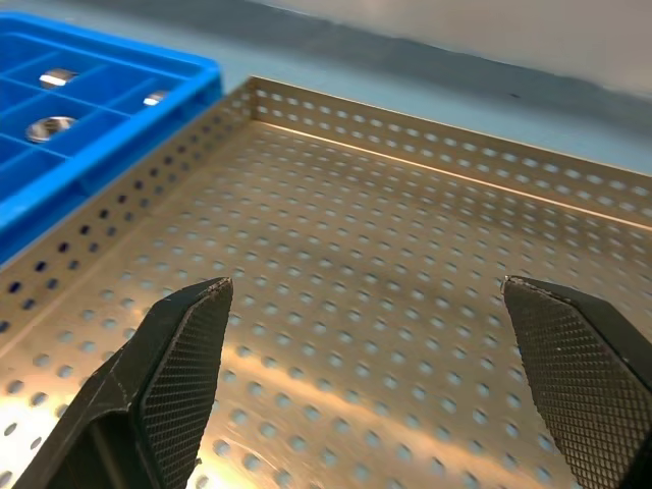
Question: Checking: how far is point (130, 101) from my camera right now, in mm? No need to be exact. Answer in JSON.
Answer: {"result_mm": 341}

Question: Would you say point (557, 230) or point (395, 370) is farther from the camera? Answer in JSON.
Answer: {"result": "point (557, 230)"}

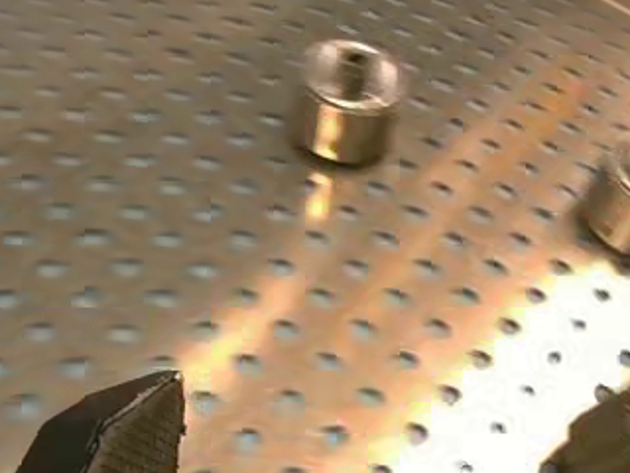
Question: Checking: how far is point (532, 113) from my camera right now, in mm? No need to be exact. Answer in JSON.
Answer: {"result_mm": 284}

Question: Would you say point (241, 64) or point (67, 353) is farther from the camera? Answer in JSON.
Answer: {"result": "point (241, 64)"}

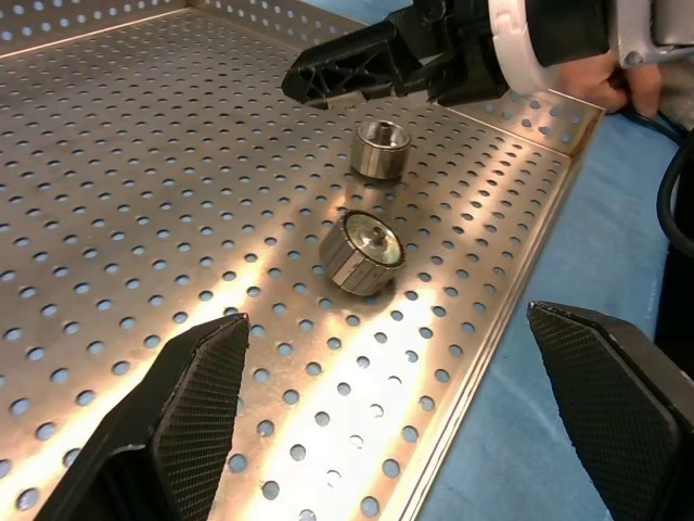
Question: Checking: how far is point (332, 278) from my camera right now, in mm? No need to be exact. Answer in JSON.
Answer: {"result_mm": 215}

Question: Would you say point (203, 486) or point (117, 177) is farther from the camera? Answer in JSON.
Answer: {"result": "point (117, 177)"}

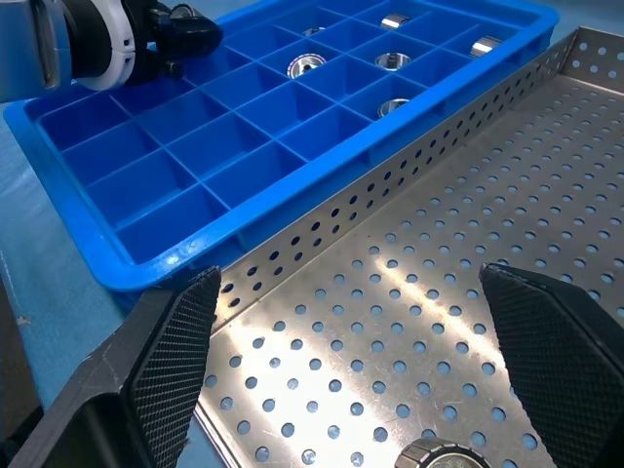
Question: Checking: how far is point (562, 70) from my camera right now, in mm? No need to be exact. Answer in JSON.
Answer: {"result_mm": 352}

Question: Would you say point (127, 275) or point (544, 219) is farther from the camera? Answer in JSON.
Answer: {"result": "point (544, 219)"}

